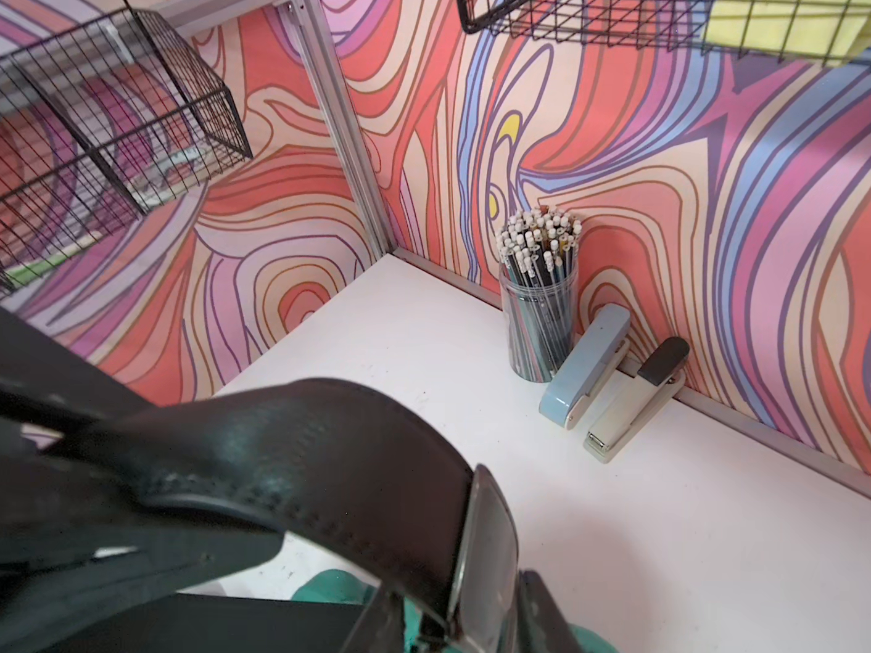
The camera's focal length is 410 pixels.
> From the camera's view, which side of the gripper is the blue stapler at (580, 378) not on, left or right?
left
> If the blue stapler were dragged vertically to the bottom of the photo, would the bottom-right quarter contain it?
yes
